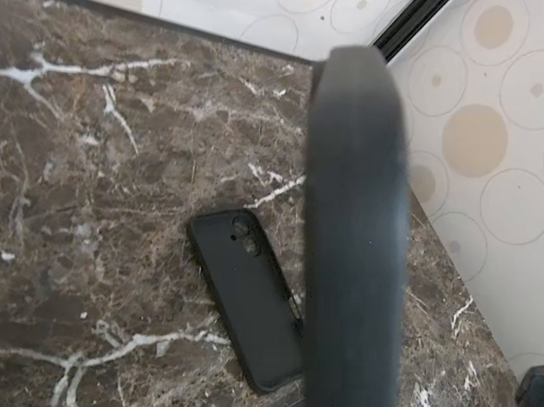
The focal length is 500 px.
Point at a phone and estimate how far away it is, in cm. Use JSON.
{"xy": [235, 255], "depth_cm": 43.1}
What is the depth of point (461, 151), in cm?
76.8
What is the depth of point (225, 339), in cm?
38.1
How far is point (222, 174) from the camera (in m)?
0.478
